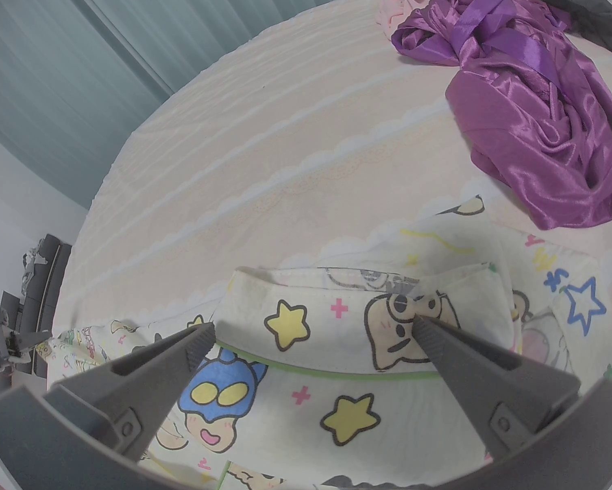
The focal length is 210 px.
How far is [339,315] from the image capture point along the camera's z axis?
0.103m

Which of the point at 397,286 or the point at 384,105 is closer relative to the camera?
the point at 397,286

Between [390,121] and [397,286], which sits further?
[390,121]

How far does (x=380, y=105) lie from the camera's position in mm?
149

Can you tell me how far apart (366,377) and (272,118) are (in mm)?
246

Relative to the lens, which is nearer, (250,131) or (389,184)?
(389,184)

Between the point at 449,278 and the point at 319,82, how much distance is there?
24.6 cm

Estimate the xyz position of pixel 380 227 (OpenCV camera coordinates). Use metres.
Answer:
(0.041, -0.009, 0.112)

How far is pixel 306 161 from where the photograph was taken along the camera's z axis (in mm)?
156

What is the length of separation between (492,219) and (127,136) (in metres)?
1.883

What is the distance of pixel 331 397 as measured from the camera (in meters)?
0.089

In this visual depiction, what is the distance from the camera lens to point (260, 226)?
149 millimetres

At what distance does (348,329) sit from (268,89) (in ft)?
1.045

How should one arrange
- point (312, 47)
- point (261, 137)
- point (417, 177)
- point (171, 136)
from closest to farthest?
point (417, 177)
point (261, 137)
point (312, 47)
point (171, 136)

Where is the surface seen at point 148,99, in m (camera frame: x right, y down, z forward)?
(-1.029, -0.901, 0.959)

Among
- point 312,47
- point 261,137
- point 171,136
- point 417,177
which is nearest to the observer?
point 417,177

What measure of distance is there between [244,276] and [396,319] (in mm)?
89

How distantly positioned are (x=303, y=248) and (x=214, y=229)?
0.297 feet

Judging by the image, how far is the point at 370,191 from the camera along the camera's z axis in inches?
4.82

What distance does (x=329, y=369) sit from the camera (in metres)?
0.094

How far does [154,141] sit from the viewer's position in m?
0.456

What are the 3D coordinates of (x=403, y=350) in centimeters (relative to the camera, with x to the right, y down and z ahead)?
(4.3, 4.8, 8.6)

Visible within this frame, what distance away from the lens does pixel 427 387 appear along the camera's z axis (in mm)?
75
